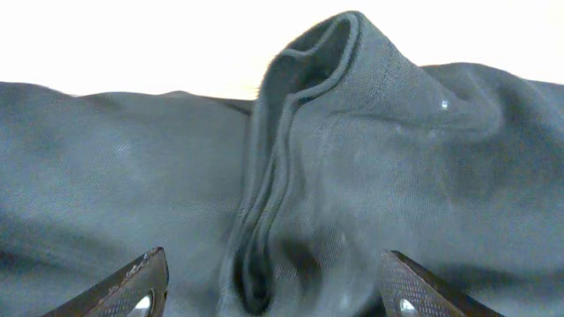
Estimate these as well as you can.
**Question:** Approach-axis distance from fingertips to the dark garment near [397, 155], please. Say it as you would aloud.
**Answer:** six centimetres

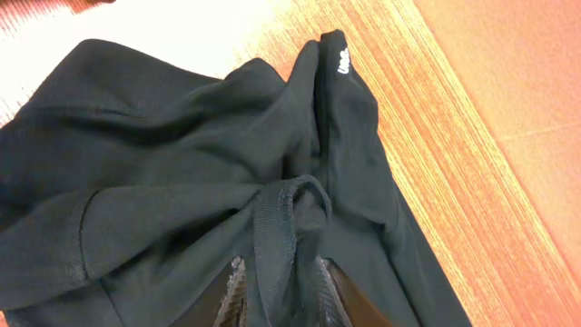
**Question:** Approach-axis distance from fingertips to the dark garment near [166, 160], please. Say it as you would aloud.
**Answer:** nine centimetres

